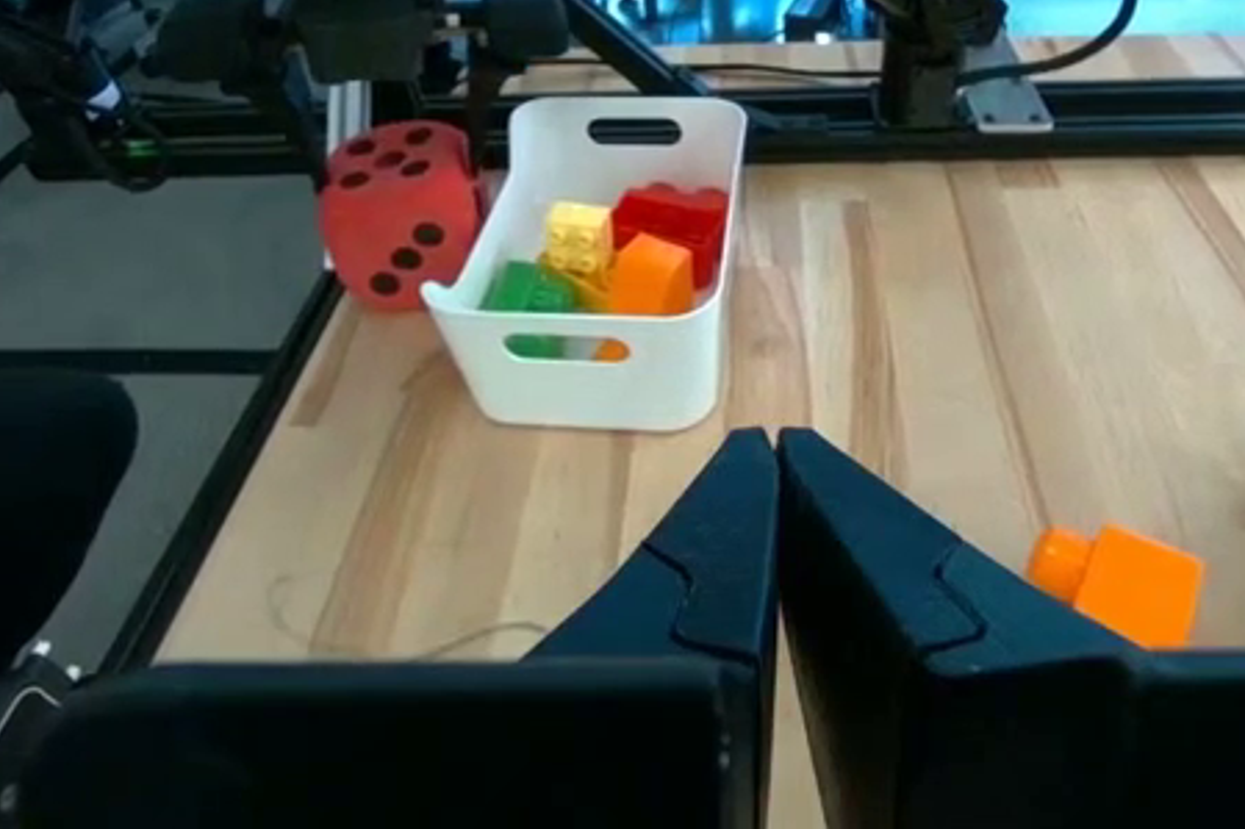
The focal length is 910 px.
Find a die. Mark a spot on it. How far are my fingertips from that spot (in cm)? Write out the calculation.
Where the fingertips would meet: at (786, 477), depth: about 10.9 cm
Die: at (397, 206), depth: about 46.6 cm
Forward = object depth - fingertip depth = 46.6 - 10.9 = 35.7 cm
Right of the fingertips: about -16.6 cm
Down from the fingertips: about -7.9 cm
Total distance = sqrt(forward^2 + right^2 + down^2) = sqrt(35.7^2 + (-16.6)^2 + (-7.9)^2) = 40.2 cm
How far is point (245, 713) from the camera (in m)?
0.034
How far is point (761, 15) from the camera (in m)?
2.598
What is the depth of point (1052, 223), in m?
0.553
